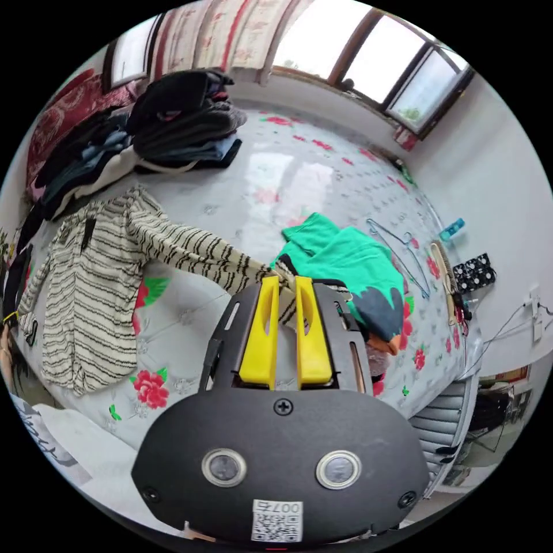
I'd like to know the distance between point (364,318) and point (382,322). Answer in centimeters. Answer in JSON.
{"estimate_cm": 3.3}
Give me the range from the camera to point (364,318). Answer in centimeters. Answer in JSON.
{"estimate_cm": 21.9}
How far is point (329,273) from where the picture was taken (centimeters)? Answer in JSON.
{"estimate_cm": 28.4}
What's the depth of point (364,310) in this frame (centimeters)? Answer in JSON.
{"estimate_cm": 22.1}
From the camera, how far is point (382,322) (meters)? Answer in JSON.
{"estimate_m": 0.215}
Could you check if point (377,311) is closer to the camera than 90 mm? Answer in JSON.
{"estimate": false}
